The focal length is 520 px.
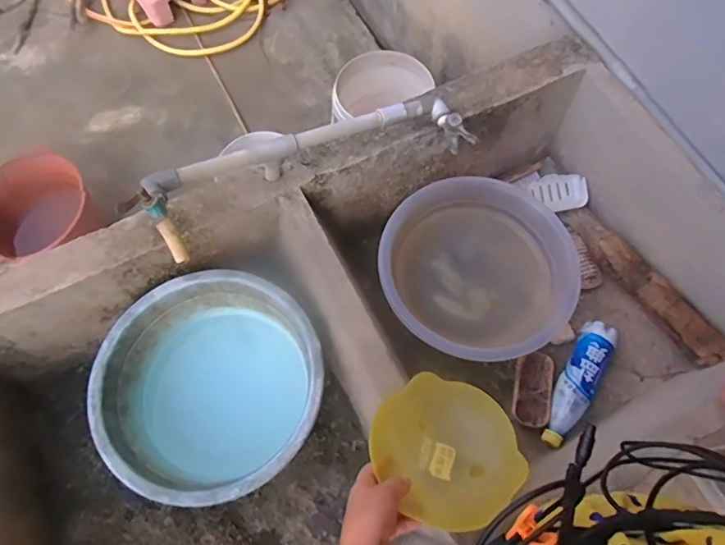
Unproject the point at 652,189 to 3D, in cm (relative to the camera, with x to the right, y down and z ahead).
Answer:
(53.4, -15.3, 94.9)

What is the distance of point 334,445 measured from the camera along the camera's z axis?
883 millimetres

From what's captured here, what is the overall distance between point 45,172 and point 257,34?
0.98m

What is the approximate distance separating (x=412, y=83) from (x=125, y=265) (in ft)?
3.58

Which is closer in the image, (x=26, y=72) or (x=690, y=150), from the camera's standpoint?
(x=690, y=150)

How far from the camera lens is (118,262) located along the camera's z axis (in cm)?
82.3

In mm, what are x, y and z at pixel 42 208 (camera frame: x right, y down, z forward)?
(-960, -190, 1545)

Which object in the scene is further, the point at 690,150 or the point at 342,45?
the point at 342,45

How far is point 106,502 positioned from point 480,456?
2.042 feet

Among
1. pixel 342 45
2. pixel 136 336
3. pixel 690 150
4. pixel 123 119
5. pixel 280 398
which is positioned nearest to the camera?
pixel 136 336

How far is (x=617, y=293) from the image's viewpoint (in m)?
0.99

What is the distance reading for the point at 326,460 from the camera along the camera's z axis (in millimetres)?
873

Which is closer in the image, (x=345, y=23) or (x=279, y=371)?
(x=279, y=371)

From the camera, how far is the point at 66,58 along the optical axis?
6.355ft

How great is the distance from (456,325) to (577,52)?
0.57m

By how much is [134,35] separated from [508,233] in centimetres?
175.3

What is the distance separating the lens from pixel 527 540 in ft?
1.46

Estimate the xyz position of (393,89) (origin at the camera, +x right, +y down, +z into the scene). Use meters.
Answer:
(0.096, -0.574, 1.615)

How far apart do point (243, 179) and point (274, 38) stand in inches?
54.71

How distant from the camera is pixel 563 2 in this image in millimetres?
1054

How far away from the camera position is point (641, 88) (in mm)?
964

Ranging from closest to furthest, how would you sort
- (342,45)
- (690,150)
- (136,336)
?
(136,336)
(690,150)
(342,45)

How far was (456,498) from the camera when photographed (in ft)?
2.09
